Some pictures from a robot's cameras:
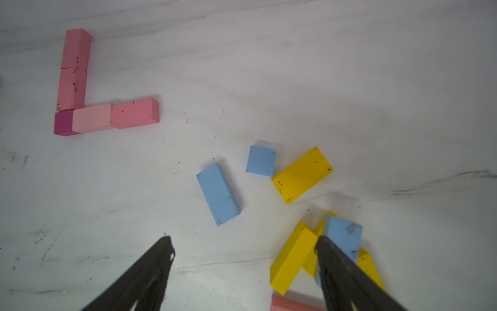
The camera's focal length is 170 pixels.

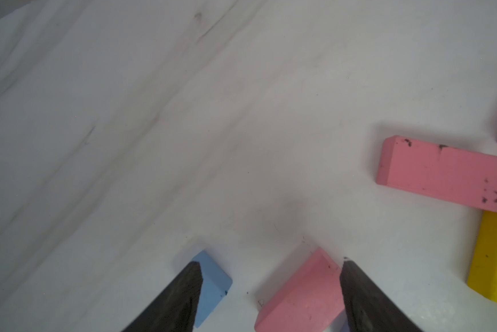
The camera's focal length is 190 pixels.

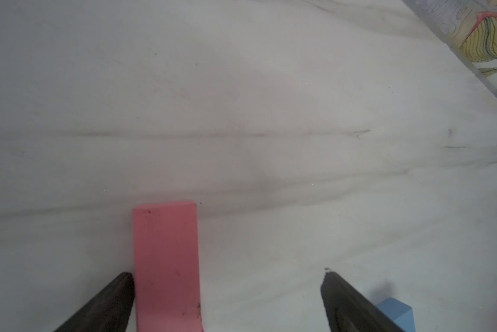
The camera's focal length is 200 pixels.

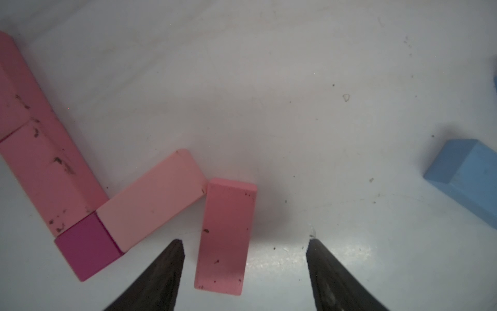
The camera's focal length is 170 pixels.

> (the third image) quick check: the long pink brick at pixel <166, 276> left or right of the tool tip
left
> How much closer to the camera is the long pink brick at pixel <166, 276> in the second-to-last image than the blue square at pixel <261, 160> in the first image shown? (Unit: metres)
0.109
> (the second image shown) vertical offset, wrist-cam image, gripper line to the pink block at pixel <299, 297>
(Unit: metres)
down 0.031
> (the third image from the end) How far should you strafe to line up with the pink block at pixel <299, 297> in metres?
right 0.016
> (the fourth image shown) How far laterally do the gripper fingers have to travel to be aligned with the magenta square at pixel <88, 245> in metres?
left 0.092
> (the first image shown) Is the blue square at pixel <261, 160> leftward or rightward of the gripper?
right
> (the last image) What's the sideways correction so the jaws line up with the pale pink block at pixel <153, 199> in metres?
left 0.054
